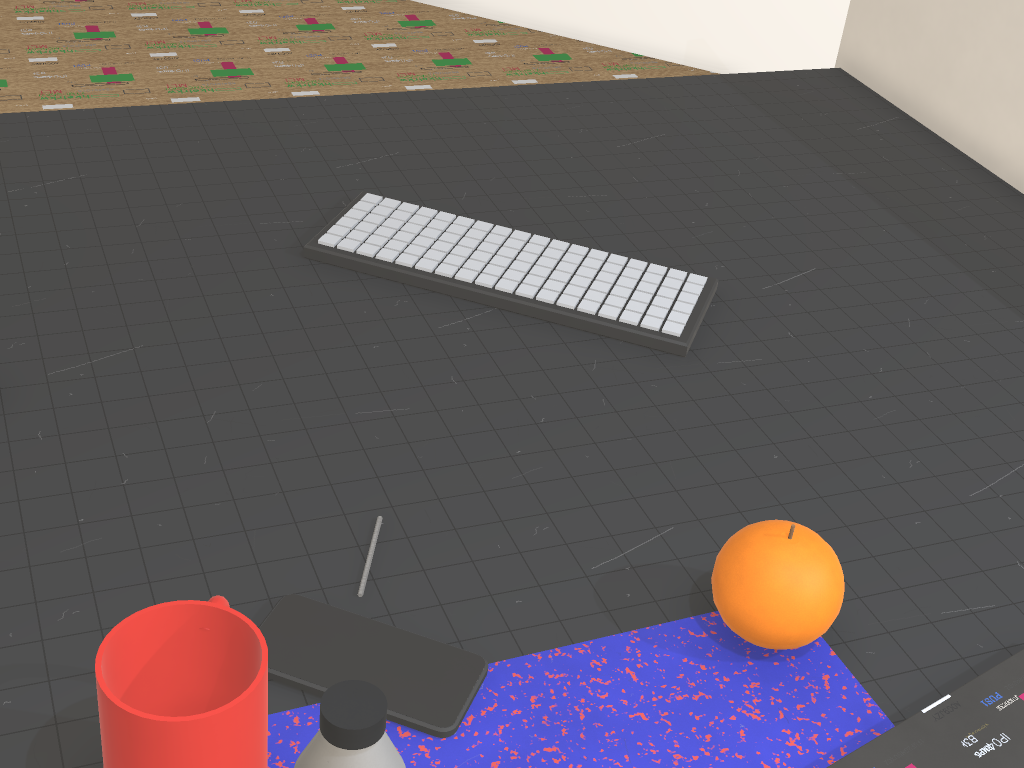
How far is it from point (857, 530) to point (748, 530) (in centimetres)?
16.2

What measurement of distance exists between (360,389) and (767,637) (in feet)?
1.30

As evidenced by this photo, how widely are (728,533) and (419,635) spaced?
0.25 m

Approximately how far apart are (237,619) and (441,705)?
0.500ft

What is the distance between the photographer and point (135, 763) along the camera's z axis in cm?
69.4

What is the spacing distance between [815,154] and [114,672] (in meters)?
1.10

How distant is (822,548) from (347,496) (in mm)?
333

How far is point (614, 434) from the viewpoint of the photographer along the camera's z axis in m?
1.09

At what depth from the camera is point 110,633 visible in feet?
2.35

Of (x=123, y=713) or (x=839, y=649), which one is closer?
(x=123, y=713)

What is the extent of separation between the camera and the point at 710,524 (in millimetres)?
1012

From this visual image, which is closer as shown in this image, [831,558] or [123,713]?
[123,713]

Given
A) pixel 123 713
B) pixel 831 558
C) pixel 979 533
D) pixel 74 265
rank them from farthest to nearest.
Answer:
pixel 74 265, pixel 979 533, pixel 831 558, pixel 123 713

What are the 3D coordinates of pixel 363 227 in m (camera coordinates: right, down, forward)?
(-0.138, -0.145, 1.301)

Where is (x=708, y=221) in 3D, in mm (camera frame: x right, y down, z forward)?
(199, -165, 1423)

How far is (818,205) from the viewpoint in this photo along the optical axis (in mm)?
1481

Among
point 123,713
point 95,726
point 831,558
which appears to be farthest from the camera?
point 831,558

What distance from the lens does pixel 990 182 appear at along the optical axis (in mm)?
1577

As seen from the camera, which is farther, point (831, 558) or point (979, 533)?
point (979, 533)

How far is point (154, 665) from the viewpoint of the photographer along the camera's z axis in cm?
75.6

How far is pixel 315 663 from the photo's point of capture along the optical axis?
84.7 centimetres

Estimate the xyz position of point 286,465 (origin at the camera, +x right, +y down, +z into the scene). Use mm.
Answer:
(-164, 59, 1020)

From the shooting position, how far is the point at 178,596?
35.26 inches
